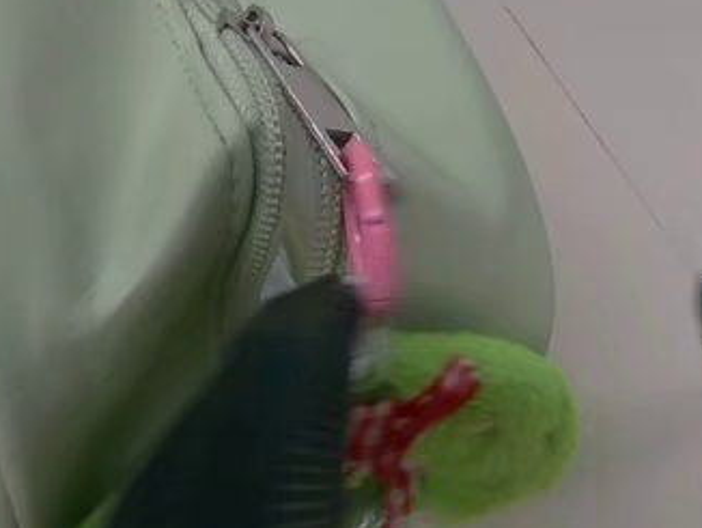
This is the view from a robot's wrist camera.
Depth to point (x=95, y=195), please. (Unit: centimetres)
roughly 9.9 cm
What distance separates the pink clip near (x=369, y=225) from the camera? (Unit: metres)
roughly 0.098 m
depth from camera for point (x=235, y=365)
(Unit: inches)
roughly 3.4 in
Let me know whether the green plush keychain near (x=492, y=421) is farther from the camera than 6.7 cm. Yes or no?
yes
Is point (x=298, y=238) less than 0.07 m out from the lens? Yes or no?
no
